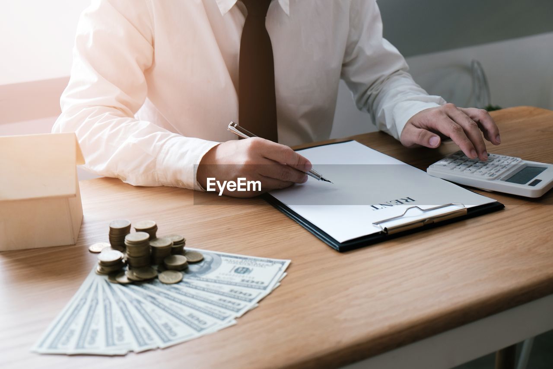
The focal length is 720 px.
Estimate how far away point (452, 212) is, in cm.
70.1
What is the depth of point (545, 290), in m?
0.607
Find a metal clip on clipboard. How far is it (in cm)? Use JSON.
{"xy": [424, 220], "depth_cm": 68.8}
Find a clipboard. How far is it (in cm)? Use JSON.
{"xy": [386, 223], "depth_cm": 68.6}
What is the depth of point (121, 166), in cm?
82.9
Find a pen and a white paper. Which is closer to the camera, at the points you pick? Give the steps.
Pen: pixel (249, 135), depth ≈ 84.9 cm
White paper: pixel (367, 191), depth ≈ 77.0 cm
Compare the depths: 77.0 < 84.9
Closer to the camera: white paper
